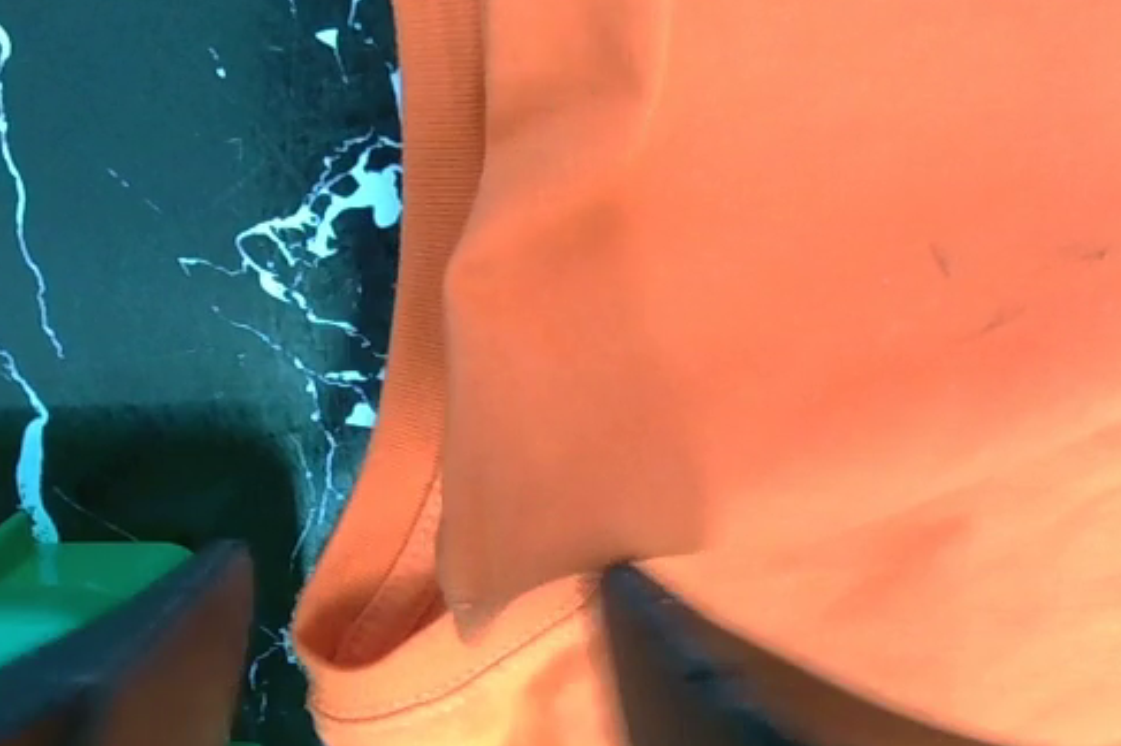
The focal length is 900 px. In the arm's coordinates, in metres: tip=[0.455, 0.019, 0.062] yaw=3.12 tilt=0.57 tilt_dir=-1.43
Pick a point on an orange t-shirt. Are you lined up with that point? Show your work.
Orange t-shirt: pixel (781, 307)
Spot straight below the gripper: (427, 533)
Error right in the picture ≈ 0.058 m
Error up in the picture ≈ 0.043 m
Picture right, in the arm's axes = (cos(yaw), sin(yaw)) = (cos(3.12), sin(3.12)) = (-1.000, 0.022)
Picture up, in the arm's axes = (-sin(yaw), cos(yaw)) = (-0.022, -1.000)
Move = error right · picture right + error up · picture up = 0.058 · (-1.000, 0.022) + 0.043 · (-0.022, -1.000) = (-0.059, -0.042) m
Target = tip + move = (0.455, 0.019) + (-0.059, -0.042) = (0.396, -0.023) m
Distance to move = √((-0.059)² + (-0.042)²) = 0.072 m
Lined up (within 0.02 m)? 0.072 ≥ 0.02, so no
